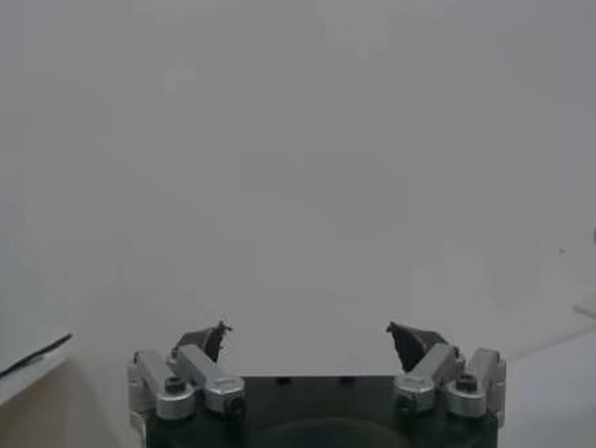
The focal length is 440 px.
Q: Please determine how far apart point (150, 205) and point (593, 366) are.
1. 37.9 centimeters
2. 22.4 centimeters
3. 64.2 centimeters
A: 3.
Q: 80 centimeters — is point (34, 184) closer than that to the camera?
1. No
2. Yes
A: 2.
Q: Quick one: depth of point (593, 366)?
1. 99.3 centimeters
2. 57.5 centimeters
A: 2.
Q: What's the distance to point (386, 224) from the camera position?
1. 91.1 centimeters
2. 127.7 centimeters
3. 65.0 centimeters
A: 3.
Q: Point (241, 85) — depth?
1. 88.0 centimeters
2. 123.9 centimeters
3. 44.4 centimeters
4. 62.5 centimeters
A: 4.
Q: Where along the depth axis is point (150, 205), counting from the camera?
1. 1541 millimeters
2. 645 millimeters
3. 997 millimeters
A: 2.
